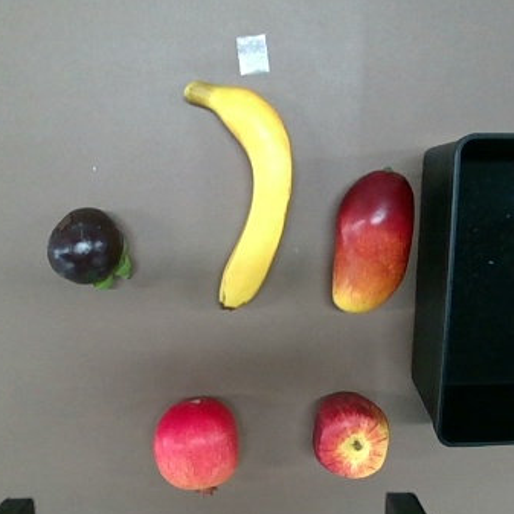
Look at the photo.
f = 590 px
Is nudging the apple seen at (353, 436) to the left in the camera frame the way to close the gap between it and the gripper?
Yes

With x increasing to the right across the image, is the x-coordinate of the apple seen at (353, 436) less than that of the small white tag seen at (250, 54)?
No

